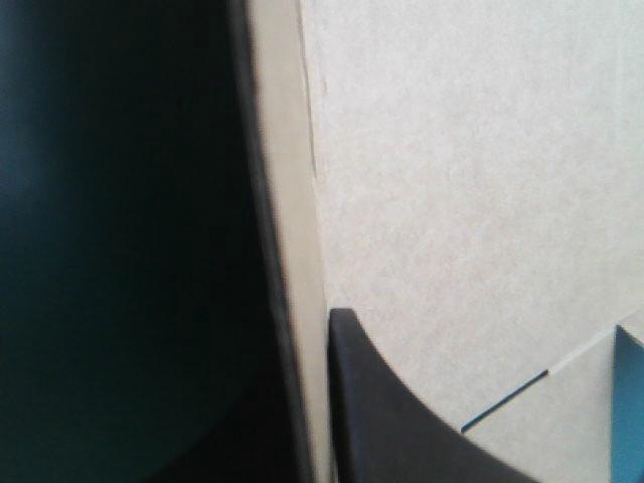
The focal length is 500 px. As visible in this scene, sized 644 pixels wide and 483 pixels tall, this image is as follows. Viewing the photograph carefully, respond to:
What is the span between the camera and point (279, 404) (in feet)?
0.258

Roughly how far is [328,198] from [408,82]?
0.159 ft

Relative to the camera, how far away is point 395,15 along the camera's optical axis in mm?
158

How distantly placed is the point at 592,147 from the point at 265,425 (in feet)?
0.724

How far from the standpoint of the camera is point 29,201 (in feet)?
0.364

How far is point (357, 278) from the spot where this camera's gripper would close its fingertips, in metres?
0.051

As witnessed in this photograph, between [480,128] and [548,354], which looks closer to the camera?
[480,128]

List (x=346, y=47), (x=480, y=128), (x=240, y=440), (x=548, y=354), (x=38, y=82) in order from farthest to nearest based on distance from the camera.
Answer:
(x=548, y=354) > (x=480, y=128) > (x=346, y=47) > (x=38, y=82) > (x=240, y=440)

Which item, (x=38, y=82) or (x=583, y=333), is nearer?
(x=38, y=82)

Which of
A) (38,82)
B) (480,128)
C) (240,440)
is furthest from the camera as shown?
(480,128)

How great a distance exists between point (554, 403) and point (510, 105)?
0.149 metres

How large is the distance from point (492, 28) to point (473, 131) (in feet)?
0.123

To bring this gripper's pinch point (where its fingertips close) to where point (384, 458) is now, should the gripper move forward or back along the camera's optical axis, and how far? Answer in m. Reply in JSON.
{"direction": "back", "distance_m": 0.058}

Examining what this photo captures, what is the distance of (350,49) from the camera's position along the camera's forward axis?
0.151 m

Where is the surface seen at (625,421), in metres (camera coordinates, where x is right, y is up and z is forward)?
(0.169, -0.112, 0.275)

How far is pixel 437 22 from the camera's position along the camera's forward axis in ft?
0.554

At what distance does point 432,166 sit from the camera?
7.06 inches

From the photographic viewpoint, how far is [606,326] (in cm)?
26.5

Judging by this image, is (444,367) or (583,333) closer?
(444,367)

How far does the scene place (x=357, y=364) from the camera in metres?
0.090

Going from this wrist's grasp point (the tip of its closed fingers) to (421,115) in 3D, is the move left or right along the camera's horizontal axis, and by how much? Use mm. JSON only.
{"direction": "right", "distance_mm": 34}

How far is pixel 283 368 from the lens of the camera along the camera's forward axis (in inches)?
3.60

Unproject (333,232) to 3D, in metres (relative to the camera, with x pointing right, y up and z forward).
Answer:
(0.005, -0.005, 0.159)

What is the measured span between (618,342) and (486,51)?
7.24 inches

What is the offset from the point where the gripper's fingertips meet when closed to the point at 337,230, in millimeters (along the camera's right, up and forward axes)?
(5, 27, 40)

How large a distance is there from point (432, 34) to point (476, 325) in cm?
11.7

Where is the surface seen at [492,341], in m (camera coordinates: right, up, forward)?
(0.075, -0.054, 0.214)
